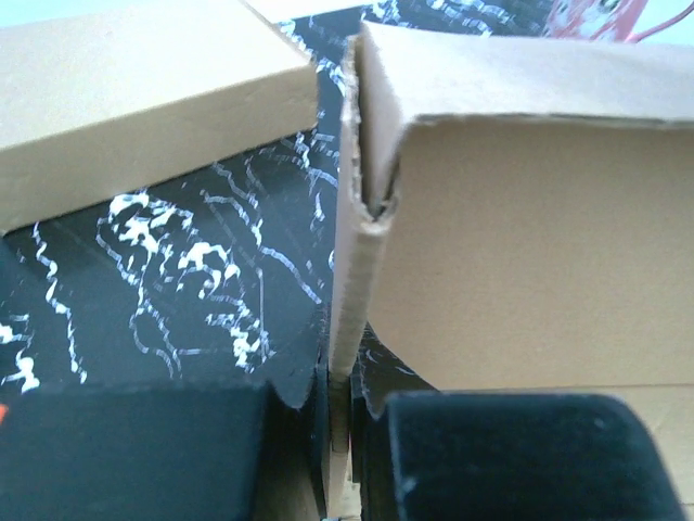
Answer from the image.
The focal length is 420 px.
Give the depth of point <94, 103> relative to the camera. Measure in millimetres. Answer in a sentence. Looking through the camera, point <94, 103> is about 294 mm away.
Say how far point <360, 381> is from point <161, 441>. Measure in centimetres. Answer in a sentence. The actual distance between point <360, 381> and point <161, 441> is close to 5.8 cm.
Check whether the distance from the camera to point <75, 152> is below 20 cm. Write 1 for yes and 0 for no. 0
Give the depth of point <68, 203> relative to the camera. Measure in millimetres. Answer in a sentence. Looking through the camera, point <68, 203> is about 307 mm away.
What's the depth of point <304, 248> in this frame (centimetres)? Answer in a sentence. Point <304, 248> sits 29.9 cm from the camera.
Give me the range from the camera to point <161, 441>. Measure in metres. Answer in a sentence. In this image, the depth of point <161, 441> is roughly 0.033 m.
